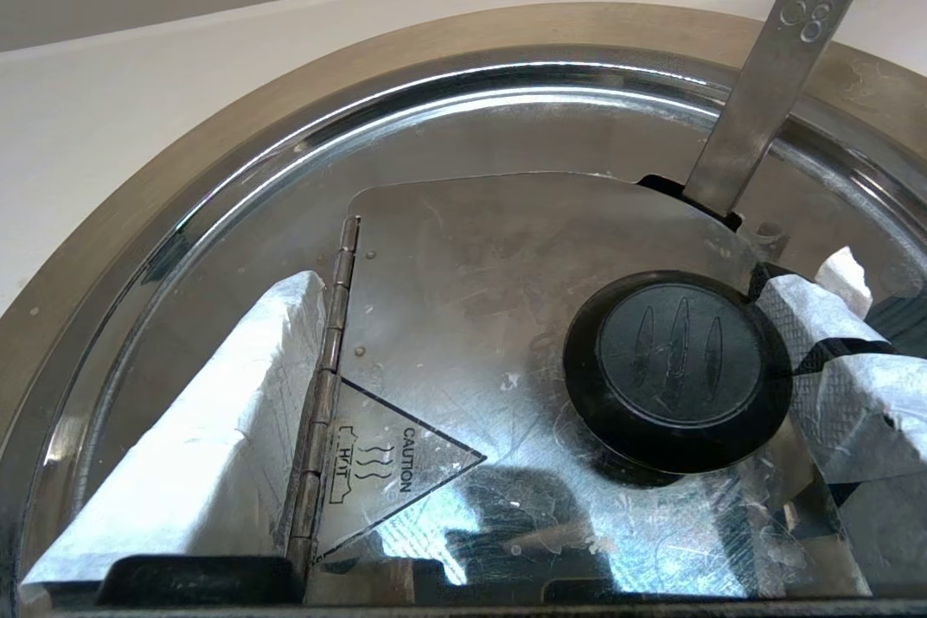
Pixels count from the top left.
Operator: Please work out how wide the black knob is.
a: 6 cm
b: 4 cm
c: 3 cm
Robot: b
